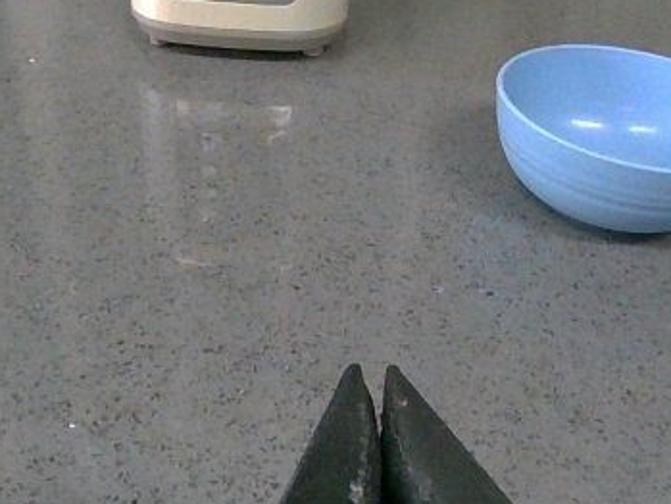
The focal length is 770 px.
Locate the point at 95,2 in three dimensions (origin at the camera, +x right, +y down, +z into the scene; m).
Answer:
(-0.192, -0.199, 0.598)

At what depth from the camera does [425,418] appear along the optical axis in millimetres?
89

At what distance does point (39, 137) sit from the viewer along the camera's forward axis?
0.418 metres

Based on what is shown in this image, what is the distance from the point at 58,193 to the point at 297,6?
0.203 m

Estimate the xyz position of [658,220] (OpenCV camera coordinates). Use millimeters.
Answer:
(143, -14, 347)

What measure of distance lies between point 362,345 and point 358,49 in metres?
0.310

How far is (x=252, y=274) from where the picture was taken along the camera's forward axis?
1.099 ft

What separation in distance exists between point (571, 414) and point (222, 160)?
223 millimetres

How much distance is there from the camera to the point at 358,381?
0.094 metres

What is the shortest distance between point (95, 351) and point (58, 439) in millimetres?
43

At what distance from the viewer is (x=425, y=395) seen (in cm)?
28.5

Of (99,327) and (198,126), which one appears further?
(198,126)

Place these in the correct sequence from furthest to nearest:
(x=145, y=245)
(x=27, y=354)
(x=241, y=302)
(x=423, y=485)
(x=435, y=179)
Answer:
(x=435, y=179) > (x=145, y=245) > (x=241, y=302) > (x=27, y=354) > (x=423, y=485)

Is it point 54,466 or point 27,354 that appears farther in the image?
point 27,354

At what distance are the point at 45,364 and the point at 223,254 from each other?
0.095 metres

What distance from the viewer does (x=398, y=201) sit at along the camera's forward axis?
392 mm

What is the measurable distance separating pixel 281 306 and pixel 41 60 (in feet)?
0.971

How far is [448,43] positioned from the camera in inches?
22.76

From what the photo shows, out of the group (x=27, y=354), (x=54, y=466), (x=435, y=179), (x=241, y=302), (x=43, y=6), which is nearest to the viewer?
(x=54, y=466)

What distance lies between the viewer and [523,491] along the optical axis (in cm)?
25.4

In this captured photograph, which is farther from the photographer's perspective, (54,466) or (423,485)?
(54,466)

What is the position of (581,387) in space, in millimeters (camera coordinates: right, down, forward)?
(92, 51, 295)

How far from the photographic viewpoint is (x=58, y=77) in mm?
482
